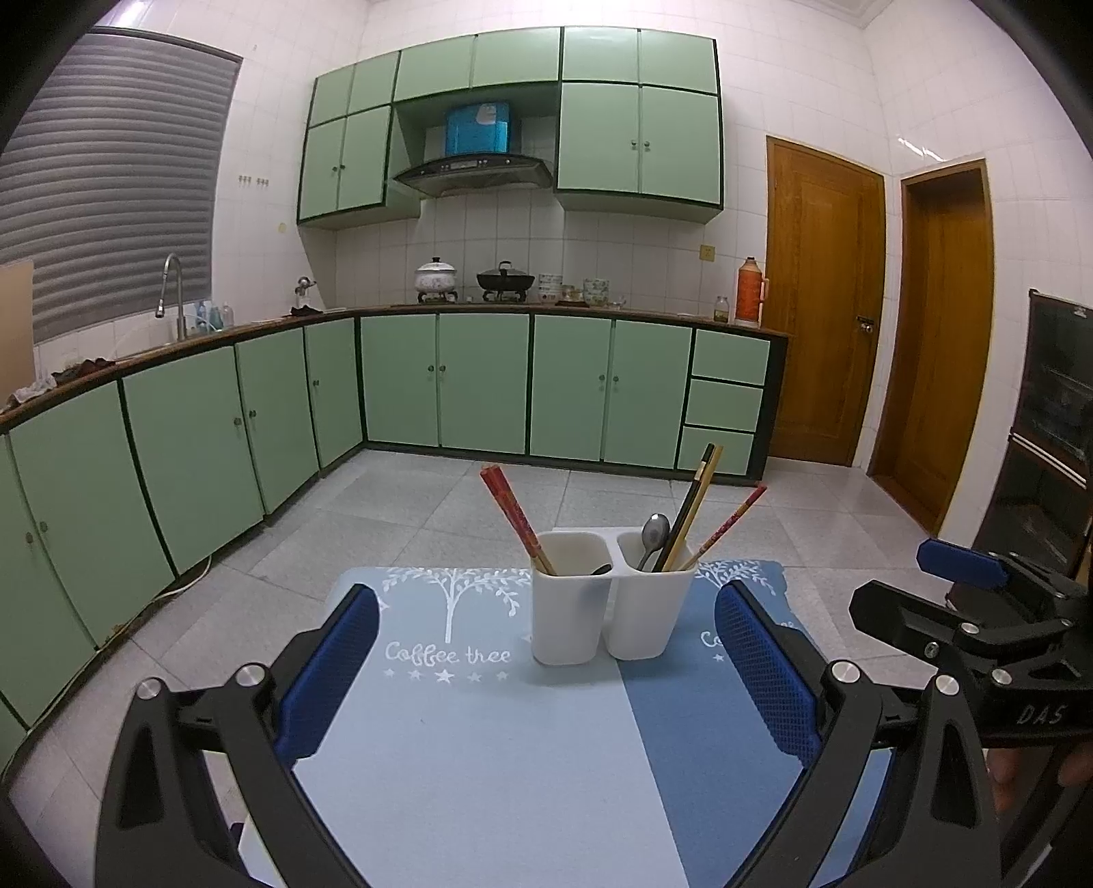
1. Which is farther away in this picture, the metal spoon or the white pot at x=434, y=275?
the white pot
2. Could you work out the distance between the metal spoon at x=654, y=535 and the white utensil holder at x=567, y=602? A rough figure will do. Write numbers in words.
five inches
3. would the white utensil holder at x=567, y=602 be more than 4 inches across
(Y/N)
N
